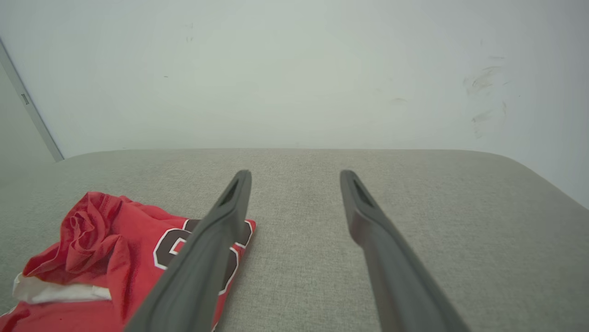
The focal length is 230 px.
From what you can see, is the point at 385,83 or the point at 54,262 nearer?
the point at 54,262

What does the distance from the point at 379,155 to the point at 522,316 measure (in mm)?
306

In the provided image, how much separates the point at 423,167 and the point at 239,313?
0.356m

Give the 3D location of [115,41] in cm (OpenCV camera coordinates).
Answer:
(-52.1, -35.9, 64.3)

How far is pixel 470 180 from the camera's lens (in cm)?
34.4

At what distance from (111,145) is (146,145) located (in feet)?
0.535

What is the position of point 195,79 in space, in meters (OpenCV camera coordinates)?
(-0.280, -0.243, 0.648)

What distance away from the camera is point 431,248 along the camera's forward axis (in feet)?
0.776

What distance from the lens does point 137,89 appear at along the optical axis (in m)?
0.700

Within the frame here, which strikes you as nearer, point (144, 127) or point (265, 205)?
point (265, 205)

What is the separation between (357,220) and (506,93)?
682mm

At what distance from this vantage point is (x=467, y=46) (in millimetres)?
494

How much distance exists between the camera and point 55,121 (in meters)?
0.828

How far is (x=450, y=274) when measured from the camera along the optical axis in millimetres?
211

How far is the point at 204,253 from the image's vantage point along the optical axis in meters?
0.064

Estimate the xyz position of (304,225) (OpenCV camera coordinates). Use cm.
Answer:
(1.4, 7.6, 27.4)

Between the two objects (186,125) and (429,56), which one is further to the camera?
(186,125)

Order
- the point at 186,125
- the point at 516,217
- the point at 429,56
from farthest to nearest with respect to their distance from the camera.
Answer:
the point at 186,125
the point at 429,56
the point at 516,217

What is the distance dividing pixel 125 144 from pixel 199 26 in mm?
516

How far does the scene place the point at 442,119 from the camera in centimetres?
57.2

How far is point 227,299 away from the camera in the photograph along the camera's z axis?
205 millimetres

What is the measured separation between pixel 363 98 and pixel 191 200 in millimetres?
474

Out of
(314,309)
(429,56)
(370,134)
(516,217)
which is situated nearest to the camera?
(314,309)
